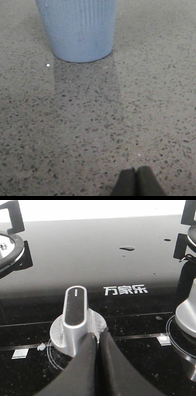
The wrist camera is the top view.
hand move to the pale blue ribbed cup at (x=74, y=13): left by 0.048 m, up by 0.062 m, forward by 0.143 m
